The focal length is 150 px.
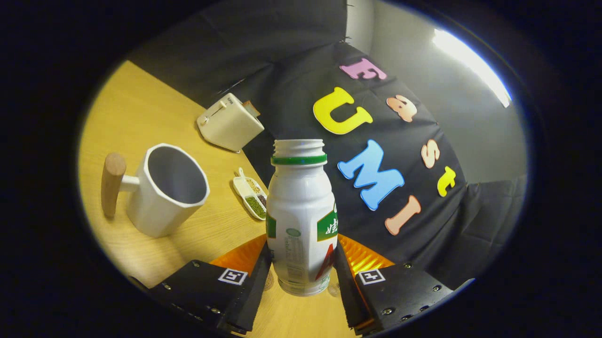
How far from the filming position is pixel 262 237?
132mm

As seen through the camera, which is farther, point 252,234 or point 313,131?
point 313,131

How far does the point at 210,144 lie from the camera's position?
0.494 meters

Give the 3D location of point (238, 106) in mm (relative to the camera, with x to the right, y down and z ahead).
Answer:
(-219, -261, 430)

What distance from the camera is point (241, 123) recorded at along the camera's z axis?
49.5cm

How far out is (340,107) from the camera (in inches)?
34.73

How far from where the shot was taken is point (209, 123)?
0.420 m

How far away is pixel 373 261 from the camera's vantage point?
8.7cm

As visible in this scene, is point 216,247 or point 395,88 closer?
point 216,247

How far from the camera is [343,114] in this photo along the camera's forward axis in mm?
875

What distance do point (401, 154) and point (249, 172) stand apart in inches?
34.55

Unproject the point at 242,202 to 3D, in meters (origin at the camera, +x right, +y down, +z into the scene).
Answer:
(-0.173, 0.087, 0.401)

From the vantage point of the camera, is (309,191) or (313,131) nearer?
(309,191)

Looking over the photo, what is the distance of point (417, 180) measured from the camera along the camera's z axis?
79.8 cm

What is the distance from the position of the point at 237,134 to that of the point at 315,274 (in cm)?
57.9

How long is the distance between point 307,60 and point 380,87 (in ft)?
2.108

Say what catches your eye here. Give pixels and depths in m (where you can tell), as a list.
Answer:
- cream-coloured toaster (230, 123): 0.454 m
- small white divided dish (251, 193): 0.443 m
- wooden tabletop (141, 112)
- bottle (299, 220): 0.095 m
- cup (167, 190)

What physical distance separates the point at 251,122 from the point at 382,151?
737mm
